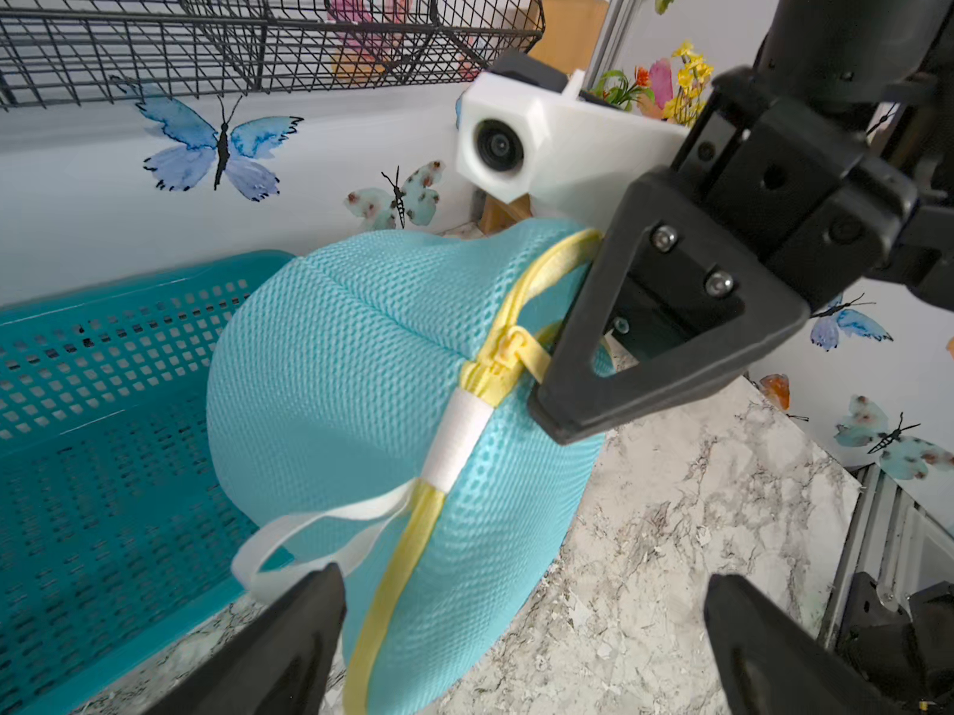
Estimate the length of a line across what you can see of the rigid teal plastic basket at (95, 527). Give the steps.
True span ≈ 27.1 cm
Opposite edges: (118, 283), (118, 676)
Span in pixels = 676 - 283 = 393 px
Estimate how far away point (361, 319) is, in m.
0.114
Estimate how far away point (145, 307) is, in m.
0.340
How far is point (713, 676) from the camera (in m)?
0.399
